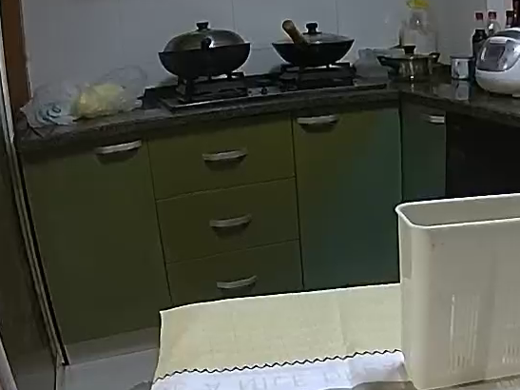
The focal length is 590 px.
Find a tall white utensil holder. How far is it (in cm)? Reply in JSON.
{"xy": [483, 263], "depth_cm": 46.4}
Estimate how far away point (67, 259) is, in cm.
177.1
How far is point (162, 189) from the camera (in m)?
1.799
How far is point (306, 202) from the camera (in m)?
2.002
